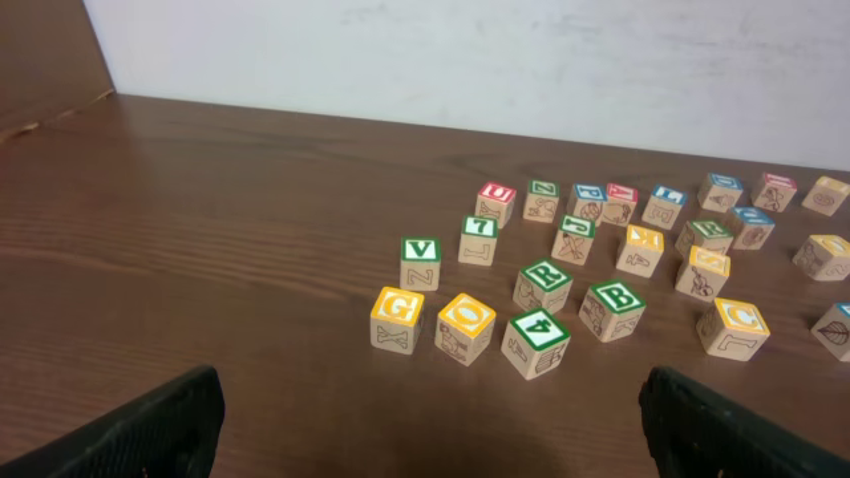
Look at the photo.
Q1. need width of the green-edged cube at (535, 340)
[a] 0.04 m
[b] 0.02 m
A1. [a]

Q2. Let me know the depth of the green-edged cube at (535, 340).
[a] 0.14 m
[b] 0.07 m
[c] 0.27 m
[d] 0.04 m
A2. [c]

